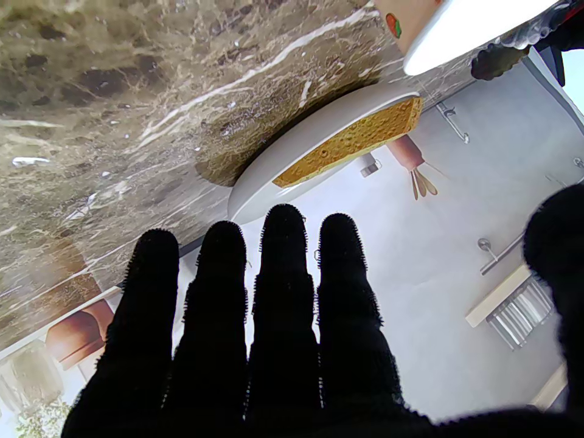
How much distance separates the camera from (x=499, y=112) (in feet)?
2.765

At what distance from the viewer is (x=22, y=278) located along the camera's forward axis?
0.874 ft

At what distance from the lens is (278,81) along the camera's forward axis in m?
0.214

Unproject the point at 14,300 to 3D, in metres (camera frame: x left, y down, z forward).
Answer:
(0.261, 0.077, 0.303)

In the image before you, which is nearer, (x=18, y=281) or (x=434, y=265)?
(x=18, y=281)

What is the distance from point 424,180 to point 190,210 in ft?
1.967

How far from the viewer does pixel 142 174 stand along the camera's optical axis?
0.728ft

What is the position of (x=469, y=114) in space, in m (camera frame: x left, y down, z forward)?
(-0.443, -0.262, 0.835)

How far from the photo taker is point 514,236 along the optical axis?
0.753m

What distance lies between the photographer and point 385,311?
2.273 feet

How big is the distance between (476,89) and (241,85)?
0.868 metres

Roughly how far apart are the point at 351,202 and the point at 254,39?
24.05 inches

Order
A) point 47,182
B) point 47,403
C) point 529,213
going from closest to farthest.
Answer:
point 47,182 → point 47,403 → point 529,213

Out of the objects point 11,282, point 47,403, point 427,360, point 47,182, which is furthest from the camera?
point 427,360

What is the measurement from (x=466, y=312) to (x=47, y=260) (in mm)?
727

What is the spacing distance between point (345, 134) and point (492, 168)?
63.7 cm

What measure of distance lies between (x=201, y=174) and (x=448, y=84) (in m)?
0.536

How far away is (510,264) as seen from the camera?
730 millimetres

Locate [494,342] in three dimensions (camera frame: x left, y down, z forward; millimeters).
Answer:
(-410, 251, 681)

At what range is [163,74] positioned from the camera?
146mm

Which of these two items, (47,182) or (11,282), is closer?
(47,182)

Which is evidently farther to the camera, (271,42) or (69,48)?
(271,42)

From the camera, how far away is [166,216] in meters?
0.340
